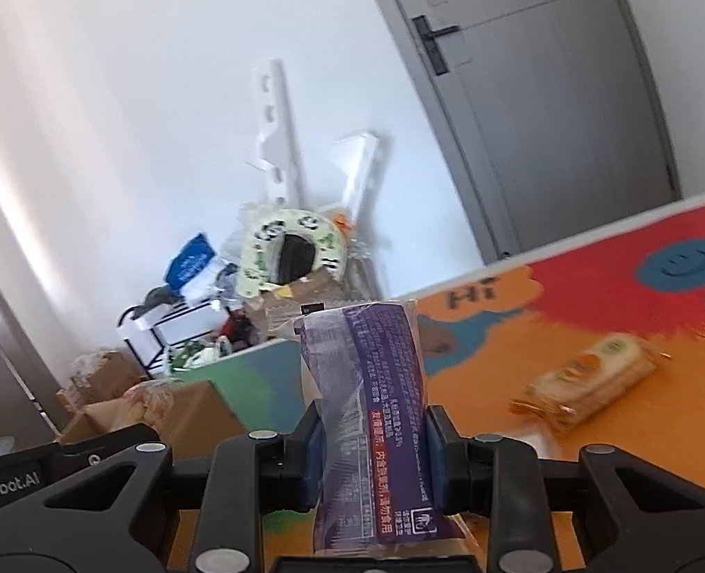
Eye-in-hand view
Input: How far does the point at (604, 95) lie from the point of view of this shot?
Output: Approx. 164.7 cm.
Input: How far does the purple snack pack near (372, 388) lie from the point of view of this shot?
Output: Approx. 13.8 cm.
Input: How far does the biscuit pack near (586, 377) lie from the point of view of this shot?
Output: Approx. 29.7 cm.
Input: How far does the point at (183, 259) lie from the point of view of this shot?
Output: Approx. 210.6 cm.
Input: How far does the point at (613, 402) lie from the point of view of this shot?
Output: Approx. 29.8 cm.
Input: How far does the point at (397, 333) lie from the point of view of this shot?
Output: Approx. 15.1 cm.
